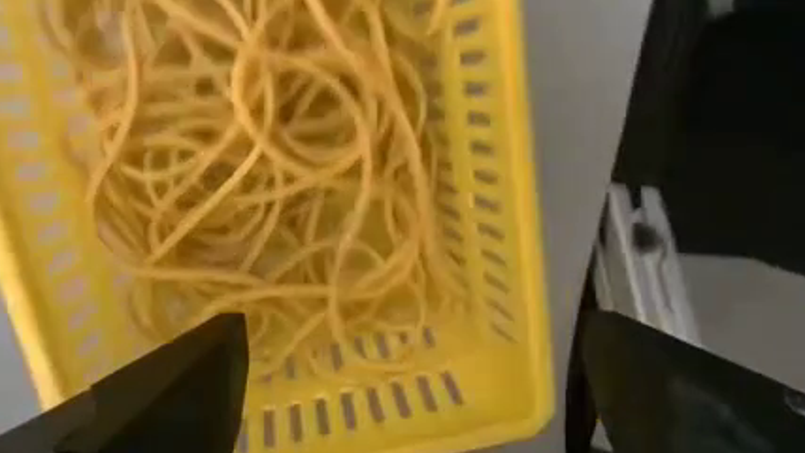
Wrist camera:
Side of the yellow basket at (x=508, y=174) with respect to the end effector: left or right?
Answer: right
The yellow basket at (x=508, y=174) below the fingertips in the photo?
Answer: no
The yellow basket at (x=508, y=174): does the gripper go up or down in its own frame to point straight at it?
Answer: up
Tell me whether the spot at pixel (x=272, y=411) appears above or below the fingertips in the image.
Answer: below
